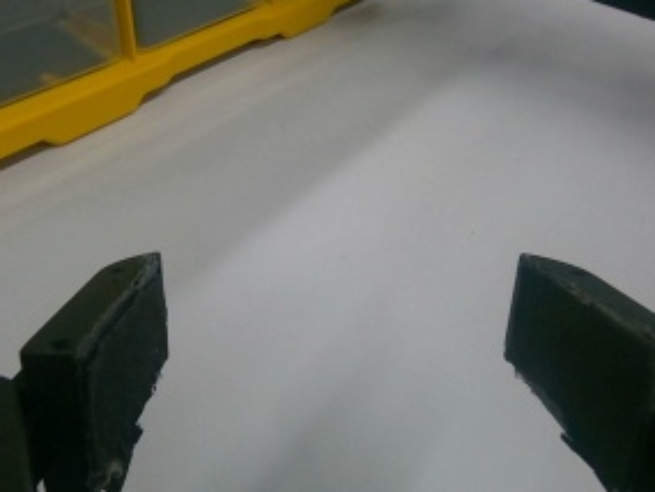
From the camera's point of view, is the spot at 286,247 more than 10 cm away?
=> Yep.
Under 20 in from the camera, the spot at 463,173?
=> Yep.
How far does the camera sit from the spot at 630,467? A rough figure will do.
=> 7 cm.
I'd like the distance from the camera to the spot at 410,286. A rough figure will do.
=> 23 cm.
